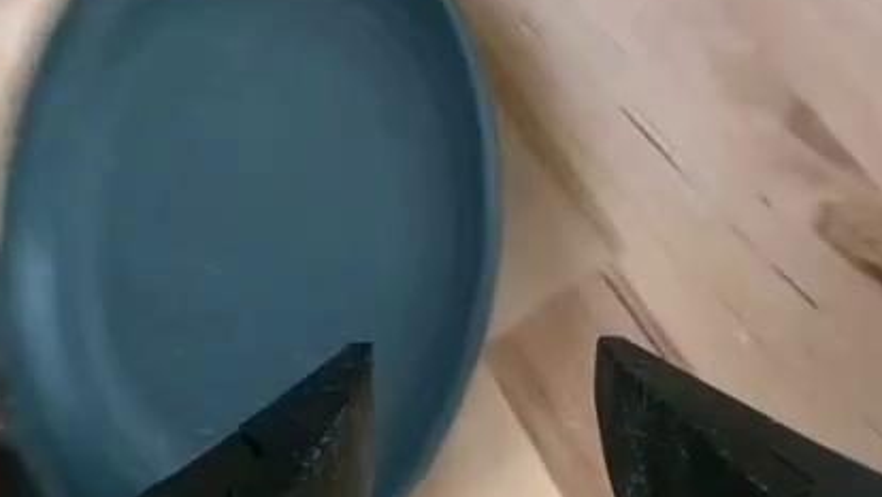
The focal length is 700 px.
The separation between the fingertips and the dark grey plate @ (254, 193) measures 124 mm.
